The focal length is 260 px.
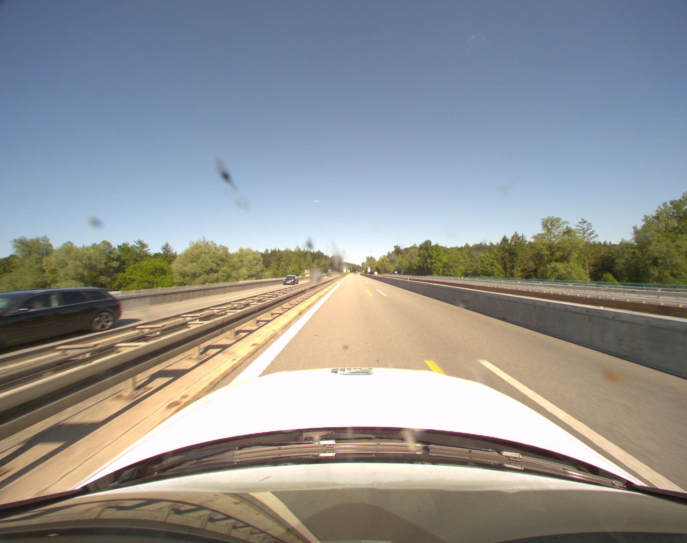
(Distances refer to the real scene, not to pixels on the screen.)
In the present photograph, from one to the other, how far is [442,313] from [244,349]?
6878 millimetres

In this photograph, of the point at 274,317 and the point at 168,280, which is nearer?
the point at 274,317

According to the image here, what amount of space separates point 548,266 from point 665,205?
147 feet

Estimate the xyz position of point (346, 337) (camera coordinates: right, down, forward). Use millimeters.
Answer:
(-37, 1529, 5935)

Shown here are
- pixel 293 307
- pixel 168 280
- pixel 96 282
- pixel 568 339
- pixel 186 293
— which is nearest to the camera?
pixel 568 339

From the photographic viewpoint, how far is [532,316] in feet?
21.9

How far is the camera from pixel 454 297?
38.3 ft

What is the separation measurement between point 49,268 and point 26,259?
201 inches

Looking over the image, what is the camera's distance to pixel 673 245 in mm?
61563

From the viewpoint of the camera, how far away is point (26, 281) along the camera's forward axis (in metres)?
53.5

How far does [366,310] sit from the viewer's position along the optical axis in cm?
984

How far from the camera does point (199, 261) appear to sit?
57531mm

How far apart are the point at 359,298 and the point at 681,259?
296ft

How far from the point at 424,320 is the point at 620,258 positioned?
9604 cm

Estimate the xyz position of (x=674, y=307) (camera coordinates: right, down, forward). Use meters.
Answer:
(10.24, 1.15, 8.07)

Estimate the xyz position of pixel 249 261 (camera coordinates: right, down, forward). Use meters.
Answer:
(-23.49, -2.08, 60.91)

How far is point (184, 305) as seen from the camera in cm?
1425

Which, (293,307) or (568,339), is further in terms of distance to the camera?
(293,307)

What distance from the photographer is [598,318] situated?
4.88m

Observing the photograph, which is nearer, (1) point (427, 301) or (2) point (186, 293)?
(1) point (427, 301)

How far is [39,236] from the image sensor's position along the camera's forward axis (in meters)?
55.4

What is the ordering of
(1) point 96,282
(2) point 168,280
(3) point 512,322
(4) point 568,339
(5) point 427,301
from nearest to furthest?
1. (4) point 568,339
2. (3) point 512,322
3. (5) point 427,301
4. (2) point 168,280
5. (1) point 96,282

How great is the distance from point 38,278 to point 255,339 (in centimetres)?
7795
